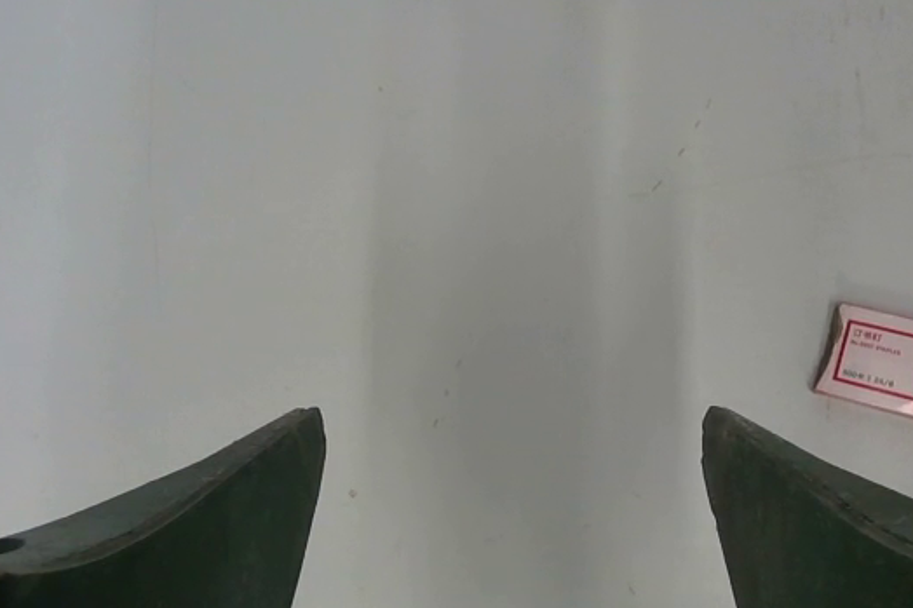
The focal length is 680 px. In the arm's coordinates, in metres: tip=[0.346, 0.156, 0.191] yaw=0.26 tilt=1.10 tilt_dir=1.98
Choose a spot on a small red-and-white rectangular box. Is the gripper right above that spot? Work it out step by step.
Small red-and-white rectangular box: pixel (912, 368)
Where the gripper would land: (618, 433)
Offset right in the image ≈ 0.125 m
Offset up in the image ≈ 0.024 m
Image right, in the arm's axes = (cos(yaw), sin(yaw)) = (cos(0.26), sin(0.26)) = (0.966, 0.257)
Image up, in the arm's axes = (-sin(yaw), cos(yaw)) = (-0.257, 0.966)
Move = offset right * image right + offset up * image up = 0.125 * (0.966, 0.257) + 0.024 * (-0.257, 0.966) = (0.115, 0.055) m
Goal = tip + move = (0.346, 0.156) + (0.115, 0.055) = (0.461, 0.211) m
Length of the move = sqrt(0.115^2 + 0.055^2) = 0.127 m
Lined up (within 0.02 m)? 0.127 >= 0.02, so no
